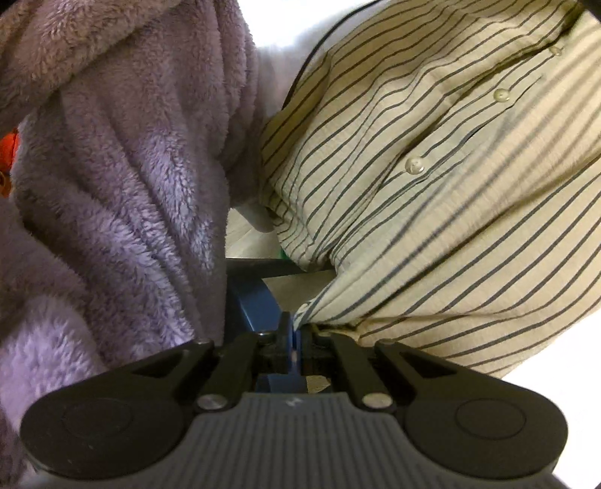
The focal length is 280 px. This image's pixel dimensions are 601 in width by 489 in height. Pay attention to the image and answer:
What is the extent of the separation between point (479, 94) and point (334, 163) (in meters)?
0.141

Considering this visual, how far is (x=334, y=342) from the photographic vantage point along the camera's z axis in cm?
9.6

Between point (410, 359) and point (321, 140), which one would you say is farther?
point (321, 140)

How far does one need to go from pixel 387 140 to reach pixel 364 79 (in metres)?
0.067

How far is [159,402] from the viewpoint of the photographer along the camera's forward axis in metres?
0.052

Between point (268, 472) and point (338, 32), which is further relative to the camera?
point (338, 32)

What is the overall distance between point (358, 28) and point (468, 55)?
0.110 meters

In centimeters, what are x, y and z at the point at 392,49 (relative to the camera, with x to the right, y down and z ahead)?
(8.7, -18.4, 19.4)

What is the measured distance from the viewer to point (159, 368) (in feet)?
0.229

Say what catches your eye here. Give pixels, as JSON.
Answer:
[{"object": "fluffy lilac robe", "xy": [112, 187]}]

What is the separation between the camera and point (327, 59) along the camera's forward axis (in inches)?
8.73

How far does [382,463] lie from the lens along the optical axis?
1.49 inches

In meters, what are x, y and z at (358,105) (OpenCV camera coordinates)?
(0.052, -0.122, 0.206)

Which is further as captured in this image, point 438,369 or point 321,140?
point 321,140

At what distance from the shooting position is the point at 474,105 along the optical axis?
165 millimetres

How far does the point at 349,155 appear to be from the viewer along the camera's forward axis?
20.7cm

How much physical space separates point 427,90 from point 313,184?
12.2 centimetres

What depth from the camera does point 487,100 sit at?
0.161 metres
